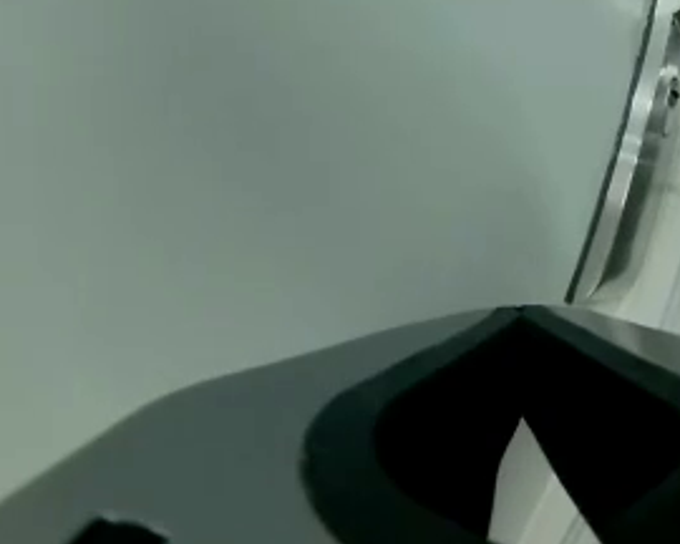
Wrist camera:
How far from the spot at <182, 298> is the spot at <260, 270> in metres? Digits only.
0.020
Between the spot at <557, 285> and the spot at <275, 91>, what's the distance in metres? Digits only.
0.163
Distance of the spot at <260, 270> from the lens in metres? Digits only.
0.108
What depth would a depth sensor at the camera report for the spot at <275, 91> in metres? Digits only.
0.087
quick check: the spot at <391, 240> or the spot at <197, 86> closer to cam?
spot at <197, 86>
